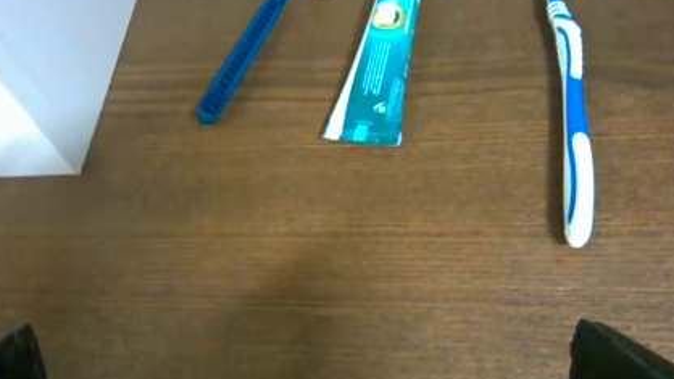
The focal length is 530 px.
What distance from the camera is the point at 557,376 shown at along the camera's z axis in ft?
0.613

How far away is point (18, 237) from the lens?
8.97 inches

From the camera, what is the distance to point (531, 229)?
215 millimetres

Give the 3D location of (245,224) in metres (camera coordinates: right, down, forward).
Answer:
(-0.040, 0.015, 0.224)

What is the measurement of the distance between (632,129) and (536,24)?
7.4 cm

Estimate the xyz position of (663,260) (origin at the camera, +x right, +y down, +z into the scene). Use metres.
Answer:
(0.121, 0.026, 0.206)

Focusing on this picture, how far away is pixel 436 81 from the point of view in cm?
25.8

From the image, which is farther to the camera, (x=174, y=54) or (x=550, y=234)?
(x=174, y=54)

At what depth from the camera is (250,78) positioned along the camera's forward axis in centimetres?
26.8

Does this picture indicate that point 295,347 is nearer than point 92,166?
Yes

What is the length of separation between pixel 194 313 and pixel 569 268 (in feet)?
0.476

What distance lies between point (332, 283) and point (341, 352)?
27 mm

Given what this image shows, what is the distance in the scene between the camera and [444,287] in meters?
0.205

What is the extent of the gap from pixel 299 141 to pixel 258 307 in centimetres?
8.1

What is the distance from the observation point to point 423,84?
0.846 feet

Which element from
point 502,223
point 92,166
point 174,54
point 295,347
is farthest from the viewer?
point 174,54

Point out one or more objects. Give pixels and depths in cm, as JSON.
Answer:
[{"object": "blue razor", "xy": [258, 31], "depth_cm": 27.4}, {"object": "blue toothbrush", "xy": [569, 78], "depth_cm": 24.1}, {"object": "toothpaste tube", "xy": [382, 33], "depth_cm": 25.4}]

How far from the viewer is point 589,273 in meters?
0.205
